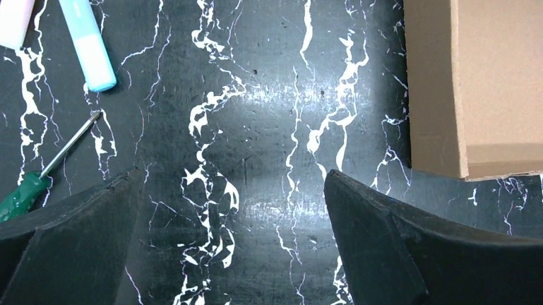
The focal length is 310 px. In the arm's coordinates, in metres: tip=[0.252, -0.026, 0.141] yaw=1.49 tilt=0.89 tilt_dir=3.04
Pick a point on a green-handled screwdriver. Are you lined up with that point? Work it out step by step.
Green-handled screwdriver: pixel (15, 205)
Spot straight below the gripper: (230, 159)
Gap right in the picture ≈ -0.177 m
Gap up in the picture ≈ -0.038 m
Picture right, in the arm's axes = (cos(yaw), sin(yaw)) = (cos(1.49), sin(1.49)) = (0.081, 0.997)
Picture up, in the arm's axes = (-sin(yaw), cos(yaw)) = (-0.997, 0.081)
Move = gap right * picture right + gap up * picture up = -0.177 * (0.081, 0.997) + (-0.038) * (-0.997, 0.081) = (0.024, -0.180) m
Target = tip + move = (0.252, -0.026) + (0.024, -0.180) = (0.276, -0.206) m
Length of the move = sqrt(0.024^2 + (-0.180)^2) = 0.182 m
Lined up (within 0.02 m)? 0.182 >= 0.02, so no
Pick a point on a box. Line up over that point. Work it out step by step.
Box: pixel (473, 5)
Spot straight below the gripper: (230, 159)
Gap right in the picture ≈ 0.224 m
Gap up in the picture ≈ 0.144 m
Picture right, in the arm's axes = (cos(yaw), sin(yaw)) = (cos(1.49), sin(1.49)) = (0.081, 0.997)
Picture up, in the arm's axes = (-sin(yaw), cos(yaw)) = (-0.997, 0.081)
Move = gap right * picture right + gap up * picture up = 0.224 * (0.081, 0.997) + 0.144 * (-0.997, 0.081) = (-0.125, 0.235) m
Target = tip + move = (0.252, -0.026) + (-0.125, 0.235) = (0.127, 0.209) m
Length of the move = sqrt((-0.125)^2 + 0.235^2) = 0.266 m
Lined up before moving (within 0.02 m)? 0.266 >= 0.02, so no
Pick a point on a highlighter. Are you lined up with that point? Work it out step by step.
Highlighter: pixel (90, 50)
Spot straight below the gripper: (230, 159)
Gap right in the picture ≈ -0.117 m
Gap up in the picture ≈ 0.091 m
Picture right, in the arm's axes = (cos(yaw), sin(yaw)) = (cos(1.49), sin(1.49)) = (0.081, 0.997)
Picture up, in the arm's axes = (-sin(yaw), cos(yaw)) = (-0.997, 0.081)
Move = gap right * picture right + gap up * picture up = -0.117 * (0.081, 0.997) + 0.091 * (-0.997, 0.081) = (-0.100, -0.109) m
Target = tip + move = (0.252, -0.026) + (-0.100, -0.109) = (0.152, -0.135) m
Length of the move = sqrt((-0.100)^2 + (-0.109)^2) = 0.148 m
Lined up (within 0.02 m)? 0.148 >= 0.02, so no
